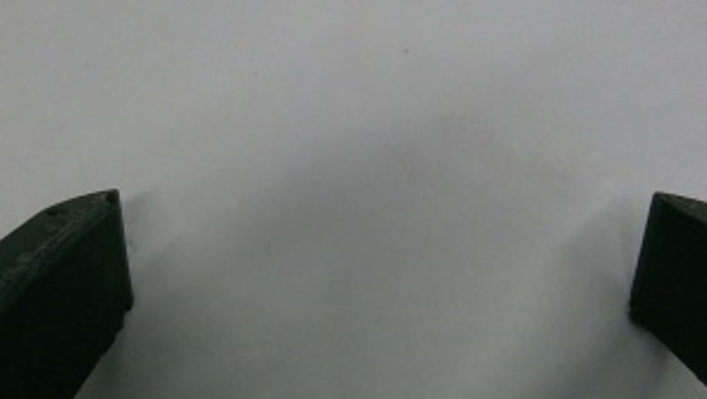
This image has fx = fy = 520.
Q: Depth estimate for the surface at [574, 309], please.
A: Approx. 10.2 centimetres.
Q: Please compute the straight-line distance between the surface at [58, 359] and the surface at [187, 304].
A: Approx. 3.3 centimetres.
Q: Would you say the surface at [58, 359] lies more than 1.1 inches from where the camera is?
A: Yes.
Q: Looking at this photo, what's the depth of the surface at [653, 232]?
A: Approx. 8.3 centimetres.
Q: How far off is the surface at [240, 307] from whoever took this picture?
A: Approx. 10.2 centimetres.
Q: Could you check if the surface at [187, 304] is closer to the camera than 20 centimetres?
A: Yes.
